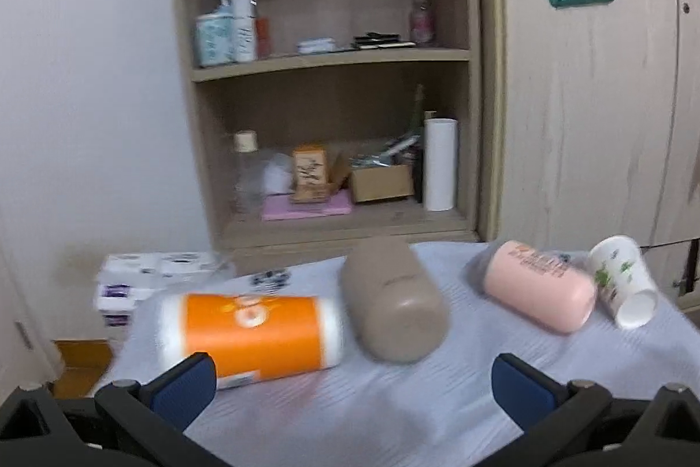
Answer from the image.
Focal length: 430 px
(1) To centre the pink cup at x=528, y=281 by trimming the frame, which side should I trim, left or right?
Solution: left
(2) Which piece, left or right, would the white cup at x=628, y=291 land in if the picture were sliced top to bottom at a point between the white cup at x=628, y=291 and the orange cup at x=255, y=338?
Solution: right
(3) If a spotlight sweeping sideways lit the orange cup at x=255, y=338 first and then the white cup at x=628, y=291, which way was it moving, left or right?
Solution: right
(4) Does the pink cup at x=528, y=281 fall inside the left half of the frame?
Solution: no
